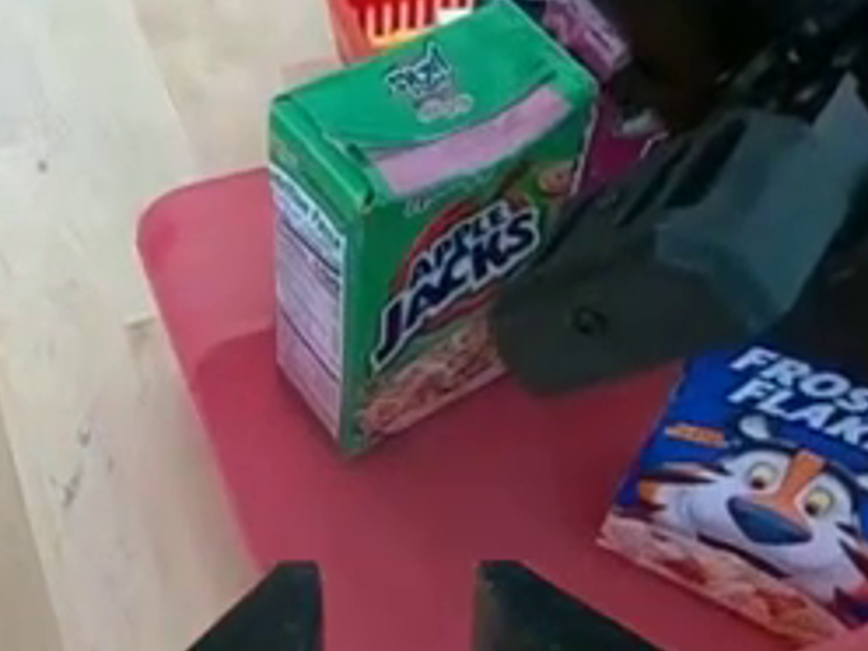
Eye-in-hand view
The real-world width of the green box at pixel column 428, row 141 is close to 9 centimeters.
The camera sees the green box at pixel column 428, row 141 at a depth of 27 centimeters.
